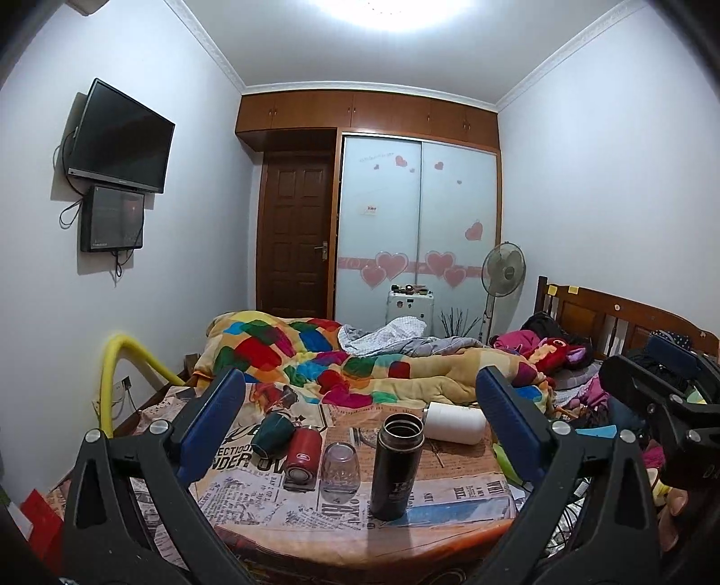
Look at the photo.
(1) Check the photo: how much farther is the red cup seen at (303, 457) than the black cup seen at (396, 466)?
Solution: 116 mm farther.
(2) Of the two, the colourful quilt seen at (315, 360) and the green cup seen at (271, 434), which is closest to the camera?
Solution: It looks like the green cup is nearer.
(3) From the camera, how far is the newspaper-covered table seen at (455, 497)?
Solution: The camera is 369 mm from the newspaper-covered table seen at (455, 497).
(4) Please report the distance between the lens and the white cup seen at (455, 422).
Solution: Depth: 503 mm.
